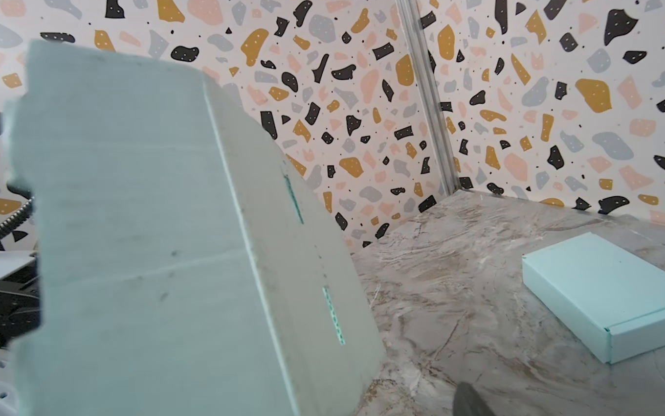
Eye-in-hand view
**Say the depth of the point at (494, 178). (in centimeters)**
Around 75.1 cm.

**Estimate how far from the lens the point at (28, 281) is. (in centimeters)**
30.0 cm from the camera.

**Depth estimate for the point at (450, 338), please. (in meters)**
Approximately 0.425 m.

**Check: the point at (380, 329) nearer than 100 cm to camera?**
yep

